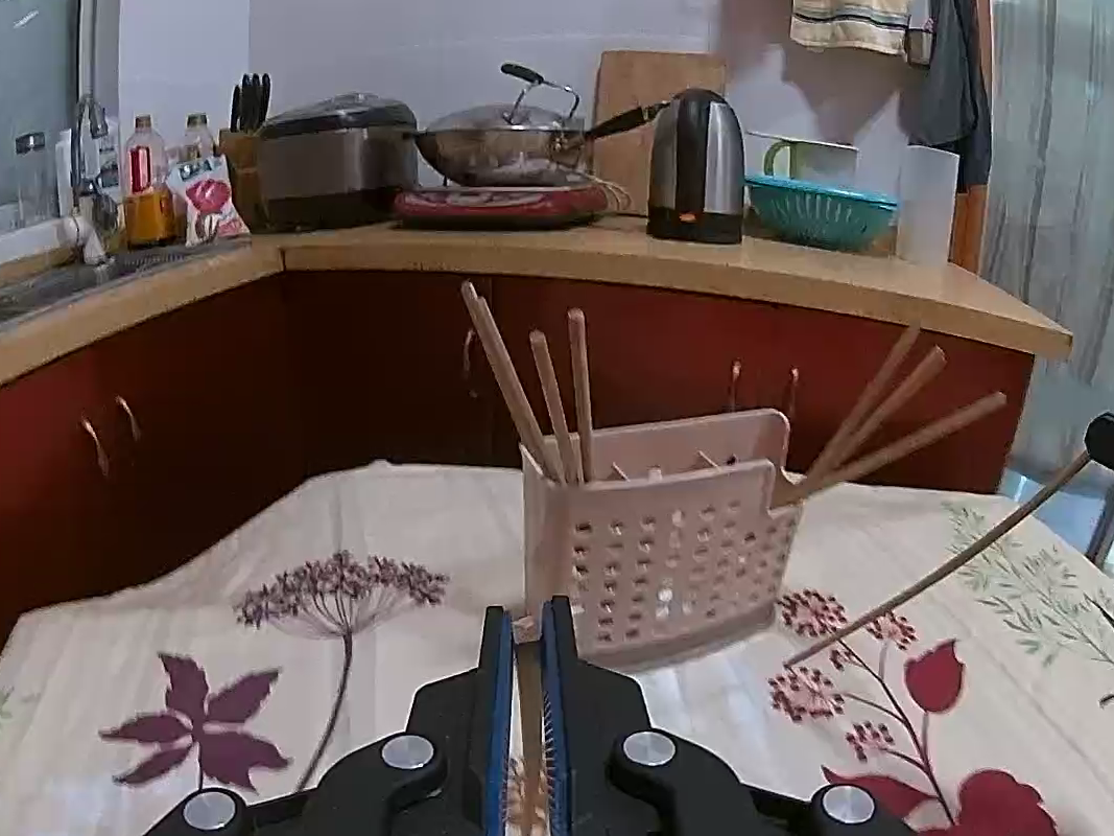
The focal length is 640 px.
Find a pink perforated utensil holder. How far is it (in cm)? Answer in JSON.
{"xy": [666, 563], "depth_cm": 36.7}
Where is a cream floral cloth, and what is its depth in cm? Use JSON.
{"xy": [1020, 714], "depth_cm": 33.1}
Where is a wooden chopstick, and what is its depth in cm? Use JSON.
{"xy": [516, 398], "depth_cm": 31.1}
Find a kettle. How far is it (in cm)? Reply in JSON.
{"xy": [695, 200], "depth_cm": 83.3}
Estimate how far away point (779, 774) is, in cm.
32.3
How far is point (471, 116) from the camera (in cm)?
92.3
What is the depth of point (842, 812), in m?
0.062
